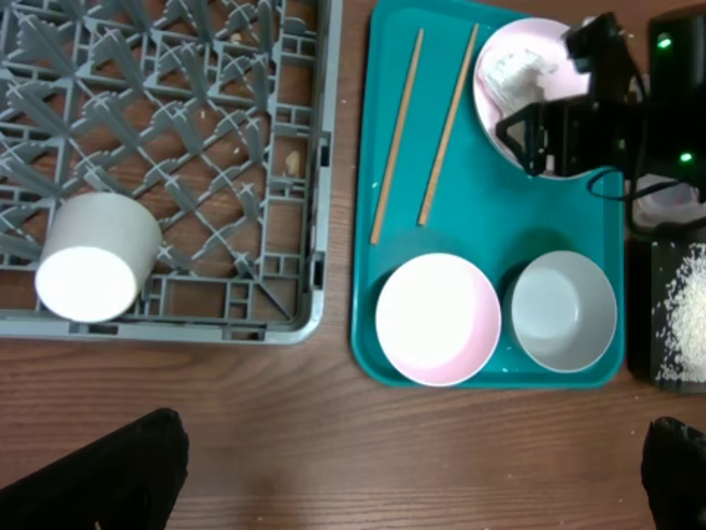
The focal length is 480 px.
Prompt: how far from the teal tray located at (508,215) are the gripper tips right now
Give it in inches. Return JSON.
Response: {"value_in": 17.5}

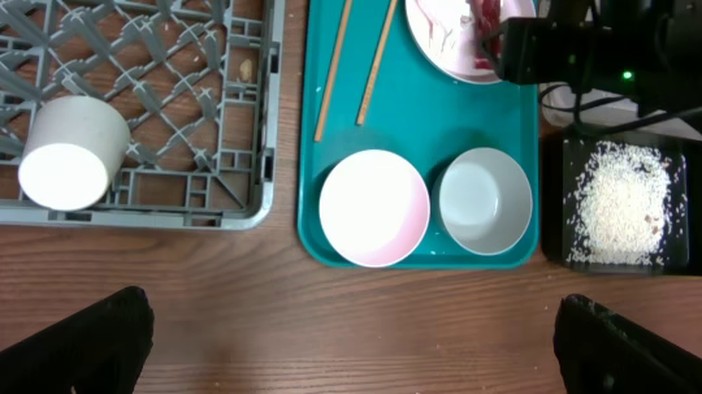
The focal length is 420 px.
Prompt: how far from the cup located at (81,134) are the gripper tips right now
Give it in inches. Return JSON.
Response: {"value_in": 12.2}

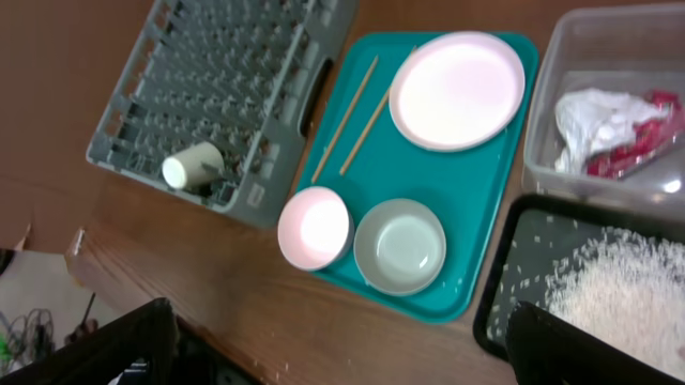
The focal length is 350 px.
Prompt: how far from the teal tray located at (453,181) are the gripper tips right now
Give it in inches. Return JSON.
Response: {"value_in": 16.4}

